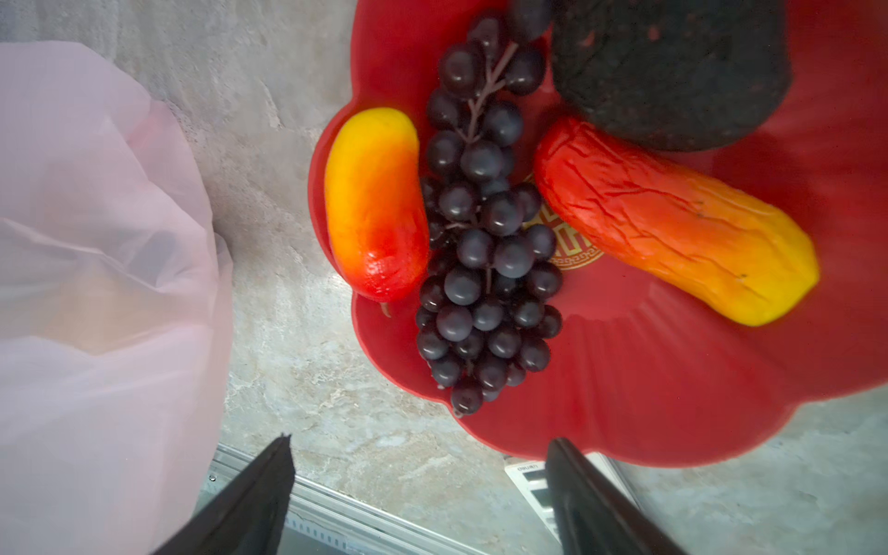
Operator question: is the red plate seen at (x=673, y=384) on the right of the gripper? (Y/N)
Y
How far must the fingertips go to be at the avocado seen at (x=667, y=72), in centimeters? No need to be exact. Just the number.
13
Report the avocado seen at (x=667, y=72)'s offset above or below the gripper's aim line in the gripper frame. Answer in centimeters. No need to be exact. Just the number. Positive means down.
-10
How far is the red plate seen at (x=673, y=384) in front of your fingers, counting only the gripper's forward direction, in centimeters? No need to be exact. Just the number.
6
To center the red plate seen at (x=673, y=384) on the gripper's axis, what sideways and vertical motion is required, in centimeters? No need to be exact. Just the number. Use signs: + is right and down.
14, 4
